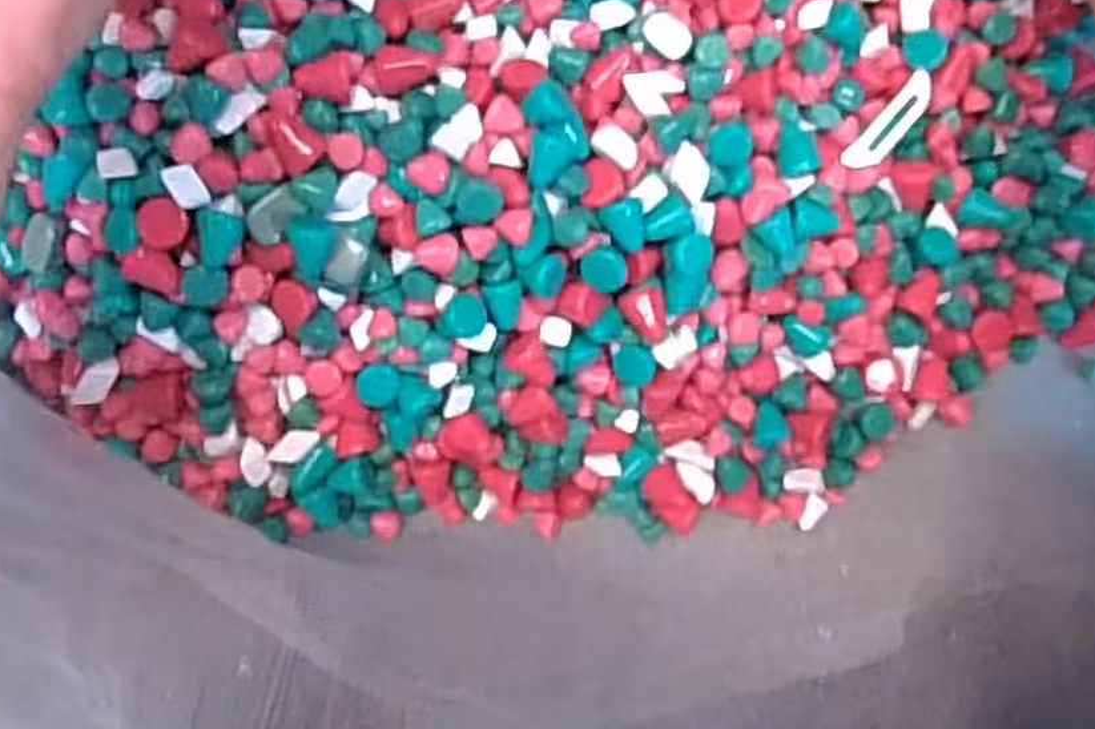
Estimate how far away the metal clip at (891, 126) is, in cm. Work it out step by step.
Opposite edges: (929, 75), (846, 168)
True span ~ 4.1 cm
Span in pixels = sqrt((929 - 846)**2 + (168 - 75)**2) = 125 px
Focal length ~ 1050 px
Distance from the camera = focal length * true span / span in pixels = 1050 * 4.1 / 125 = 34.4 cm
